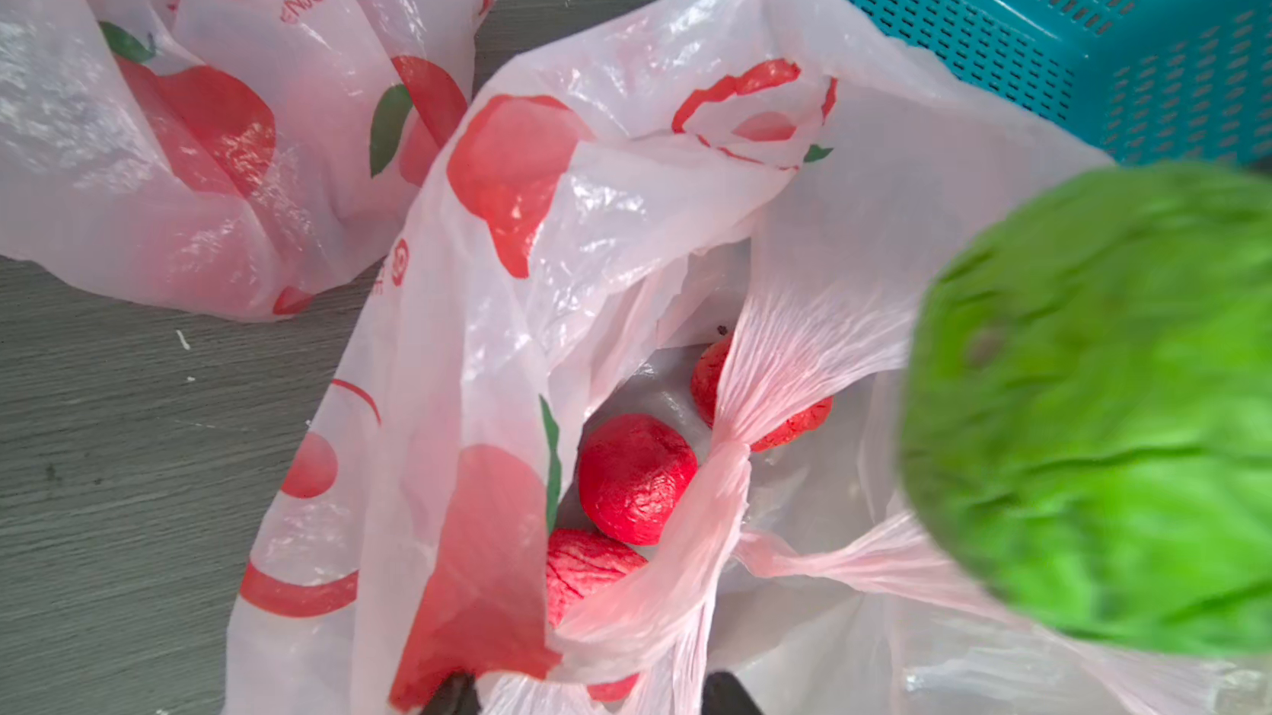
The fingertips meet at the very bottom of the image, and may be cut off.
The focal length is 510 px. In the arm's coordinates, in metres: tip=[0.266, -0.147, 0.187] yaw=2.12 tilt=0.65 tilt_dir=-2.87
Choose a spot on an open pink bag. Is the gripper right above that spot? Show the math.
Open pink bag: pixel (626, 214)
Going straight down, the gripper lands at: (508, 576)
Offset right in the picture ≈ 0.012 m
Offset up in the picture ≈ 0.095 m
Picture right, in the arm's axes = (cos(yaw), sin(yaw)) = (cos(2.12), sin(2.12)) = (-0.522, 0.853)
Picture up, in the arm's axes = (-sin(yaw), cos(yaw)) = (-0.853, -0.522)
Move = offset right × picture right + offset up × picture up = 0.012 × (-0.522, 0.853) + 0.095 × (-0.853, -0.522) = (-0.087, -0.039) m
New position = tip + move = (0.266, -0.147) + (-0.087, -0.039) = (0.179, -0.186) m
Length of the move = √((-0.087)² + (-0.039)²) = 0.095 m
Lined up (within 0.02 m)? 0.095 ≥ 0.02, so no
